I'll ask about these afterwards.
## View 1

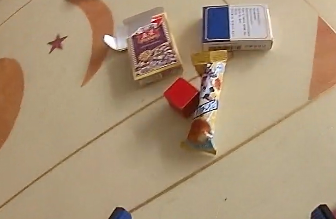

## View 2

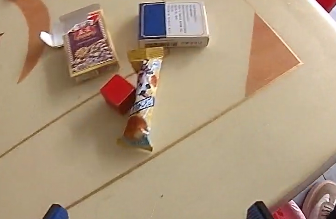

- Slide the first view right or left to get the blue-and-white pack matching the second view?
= left
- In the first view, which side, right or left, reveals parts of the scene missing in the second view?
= left
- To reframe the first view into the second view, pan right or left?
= right
